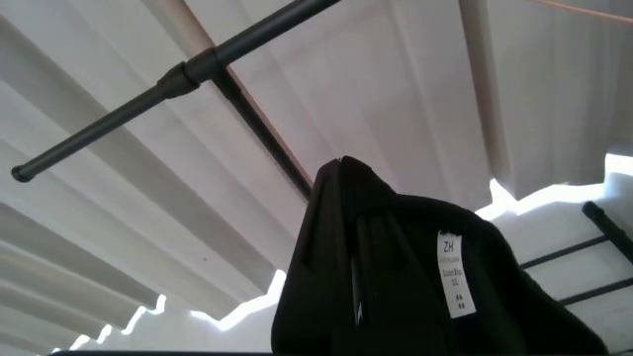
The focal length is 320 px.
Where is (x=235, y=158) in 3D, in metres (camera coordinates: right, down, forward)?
(-0.226, -0.065, 0.963)

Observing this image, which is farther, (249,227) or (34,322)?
(34,322)

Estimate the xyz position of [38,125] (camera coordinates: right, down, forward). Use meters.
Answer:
(-0.691, -0.141, 0.808)

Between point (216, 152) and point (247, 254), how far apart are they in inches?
20.25

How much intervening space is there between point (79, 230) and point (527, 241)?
1.545 metres

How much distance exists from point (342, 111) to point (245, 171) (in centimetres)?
35.5

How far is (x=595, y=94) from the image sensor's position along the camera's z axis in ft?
2.946

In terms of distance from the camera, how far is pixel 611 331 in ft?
3.010

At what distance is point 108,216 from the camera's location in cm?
102.1

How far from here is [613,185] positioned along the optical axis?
1128mm

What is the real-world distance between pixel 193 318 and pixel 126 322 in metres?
0.495

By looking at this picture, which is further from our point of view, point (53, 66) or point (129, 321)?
point (129, 321)

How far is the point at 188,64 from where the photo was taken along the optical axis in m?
0.391

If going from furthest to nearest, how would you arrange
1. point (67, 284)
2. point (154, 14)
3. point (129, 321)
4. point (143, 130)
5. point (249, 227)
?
point (129, 321), point (67, 284), point (249, 227), point (143, 130), point (154, 14)

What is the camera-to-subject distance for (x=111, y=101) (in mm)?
807

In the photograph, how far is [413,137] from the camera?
0.943m

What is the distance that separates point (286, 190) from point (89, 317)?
1.414 meters

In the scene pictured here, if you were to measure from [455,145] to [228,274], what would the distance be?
984 millimetres

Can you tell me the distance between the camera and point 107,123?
1.331 feet

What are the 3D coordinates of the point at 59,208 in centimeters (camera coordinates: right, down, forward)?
(-77.5, 8.5, 98.6)

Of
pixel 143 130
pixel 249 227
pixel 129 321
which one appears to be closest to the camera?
pixel 143 130

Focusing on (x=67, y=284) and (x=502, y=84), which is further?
(x=67, y=284)

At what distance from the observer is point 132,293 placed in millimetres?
1621
